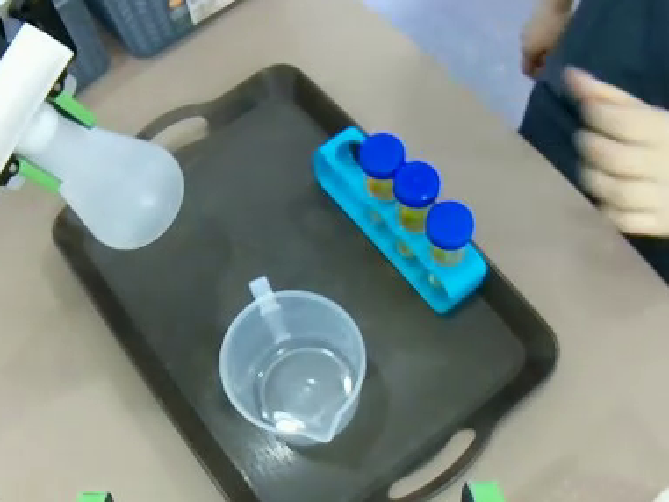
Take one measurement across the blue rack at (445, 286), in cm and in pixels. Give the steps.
True span ≈ 17.1 cm
Opposite edges: (323, 145), (470, 293)
Apparent span = sqrt((470 - 323)^2 + (293 - 145)^2) = 209 px
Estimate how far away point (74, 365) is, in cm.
55.8
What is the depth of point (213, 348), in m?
0.540
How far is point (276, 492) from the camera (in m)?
0.500
